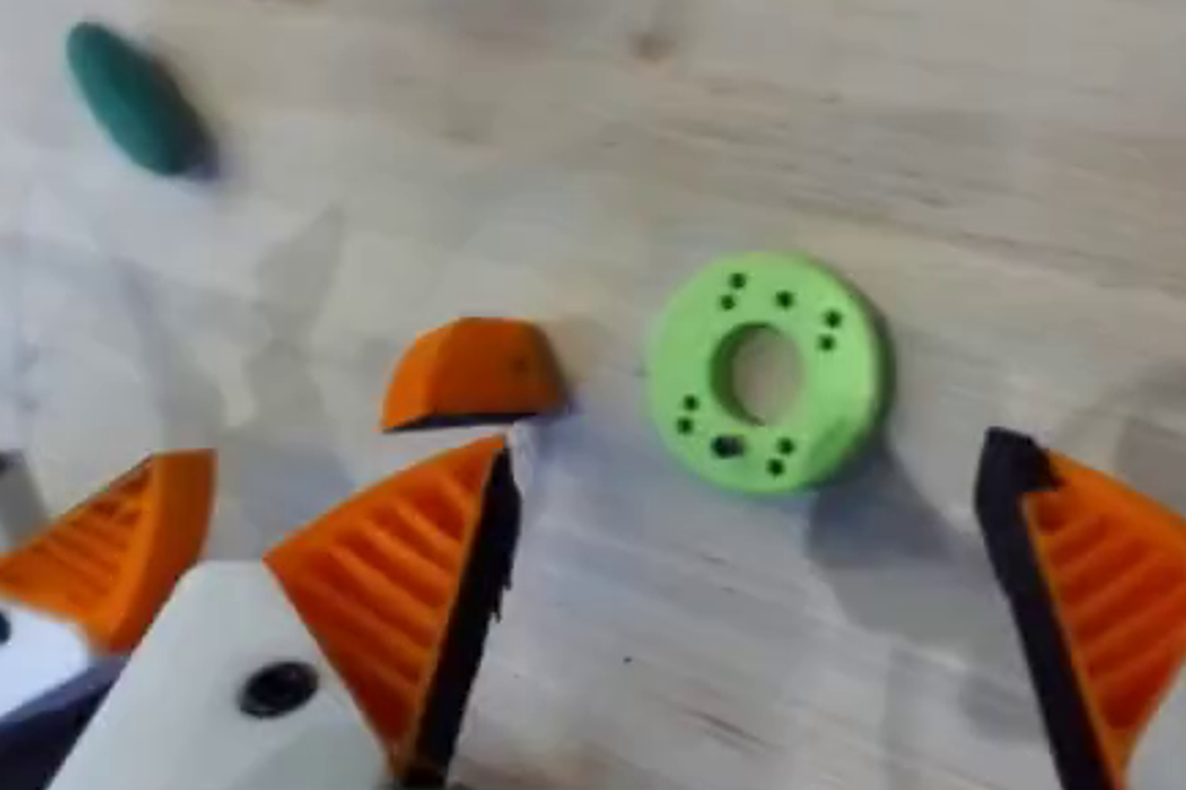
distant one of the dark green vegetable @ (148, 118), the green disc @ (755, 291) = The dark green vegetable
